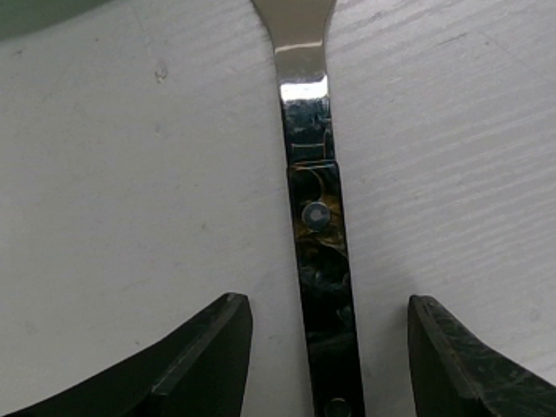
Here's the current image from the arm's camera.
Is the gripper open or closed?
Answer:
It's open
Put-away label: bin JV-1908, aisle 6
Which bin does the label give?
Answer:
The label gives bin JV-1908.
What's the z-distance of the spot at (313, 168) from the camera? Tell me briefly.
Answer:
147 millimeters from the camera.
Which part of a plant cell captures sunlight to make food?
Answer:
The chloroplast
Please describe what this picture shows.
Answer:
A metal utensil with a dark, shiny, riveted handle is on a pale surface, with two black gripper fingers at the bottom and a bit of something green in the top left corner.
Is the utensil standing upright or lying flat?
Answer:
It is lying flat on the surface.
